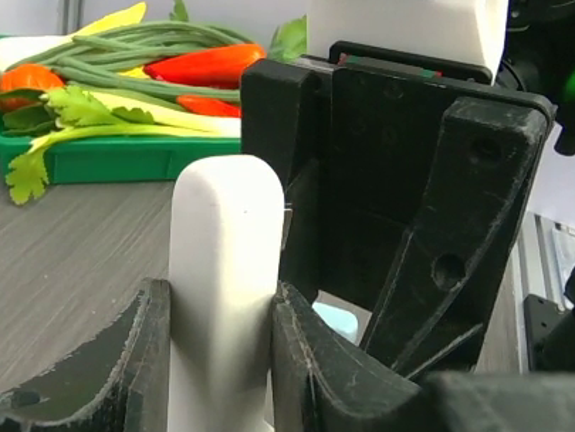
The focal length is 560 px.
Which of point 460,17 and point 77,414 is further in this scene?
point 460,17

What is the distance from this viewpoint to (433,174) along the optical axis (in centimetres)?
15.1

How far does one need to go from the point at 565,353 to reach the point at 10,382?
0.492 m

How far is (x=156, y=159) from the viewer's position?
23.58 inches

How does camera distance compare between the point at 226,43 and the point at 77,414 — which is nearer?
the point at 77,414

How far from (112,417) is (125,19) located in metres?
0.688

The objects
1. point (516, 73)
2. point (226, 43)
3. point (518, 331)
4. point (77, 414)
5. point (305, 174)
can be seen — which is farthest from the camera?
point (226, 43)

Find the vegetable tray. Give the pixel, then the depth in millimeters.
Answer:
[134,157], 583 millimeters

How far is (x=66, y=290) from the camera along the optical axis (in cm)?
46.4

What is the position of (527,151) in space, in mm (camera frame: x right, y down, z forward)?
(57, -15, 138)

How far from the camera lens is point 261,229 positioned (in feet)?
0.391

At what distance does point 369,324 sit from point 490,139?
0.059 meters

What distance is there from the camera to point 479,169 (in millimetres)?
145

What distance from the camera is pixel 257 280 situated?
0.126 m

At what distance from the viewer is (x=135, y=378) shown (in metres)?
0.082

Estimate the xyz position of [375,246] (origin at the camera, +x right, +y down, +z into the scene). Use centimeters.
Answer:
(3.0, 1.1, 19.6)

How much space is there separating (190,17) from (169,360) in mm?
764

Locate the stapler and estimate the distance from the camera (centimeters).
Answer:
[225, 238], 11.6 centimeters

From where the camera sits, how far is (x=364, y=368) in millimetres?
88
